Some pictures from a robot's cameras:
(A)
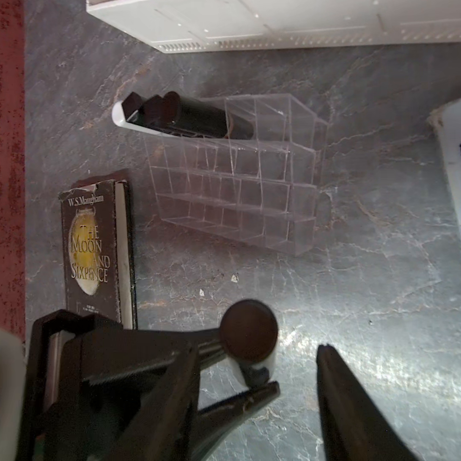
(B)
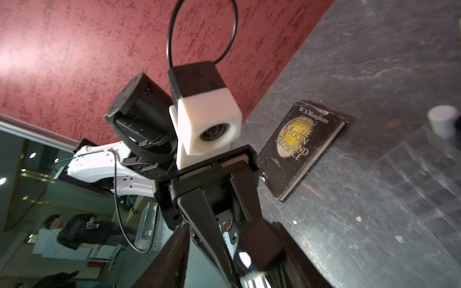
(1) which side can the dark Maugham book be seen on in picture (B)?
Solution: Right.
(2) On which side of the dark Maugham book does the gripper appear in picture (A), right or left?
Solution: Right.
